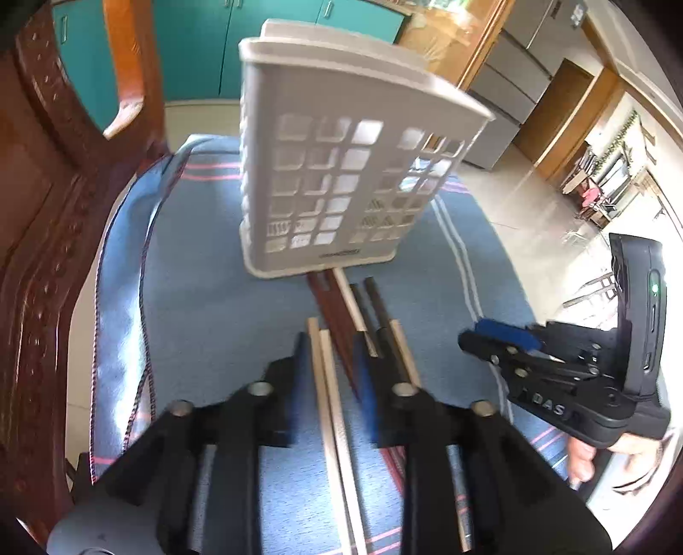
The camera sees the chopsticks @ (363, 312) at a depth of 19 centimetres.
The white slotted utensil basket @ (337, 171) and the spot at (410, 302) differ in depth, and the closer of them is the white slotted utensil basket @ (337, 171).
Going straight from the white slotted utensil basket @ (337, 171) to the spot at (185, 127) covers 121 centimetres.
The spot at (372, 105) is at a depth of 9 centimetres.
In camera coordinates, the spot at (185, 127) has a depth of 91 centimetres.
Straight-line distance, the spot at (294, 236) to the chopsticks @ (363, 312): 8 centimetres.
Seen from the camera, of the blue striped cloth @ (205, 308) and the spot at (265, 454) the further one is the blue striped cloth @ (205, 308).
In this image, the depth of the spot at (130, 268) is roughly 15 centimetres.
